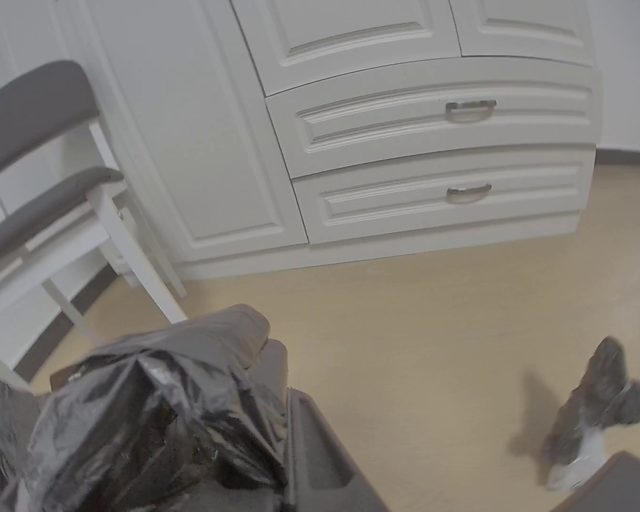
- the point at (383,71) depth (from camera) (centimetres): 40.0
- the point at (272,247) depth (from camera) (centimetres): 66.1
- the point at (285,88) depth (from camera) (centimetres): 43.3
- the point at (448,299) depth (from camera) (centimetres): 50.6
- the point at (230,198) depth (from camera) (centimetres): 58.1
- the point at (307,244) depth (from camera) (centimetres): 65.5
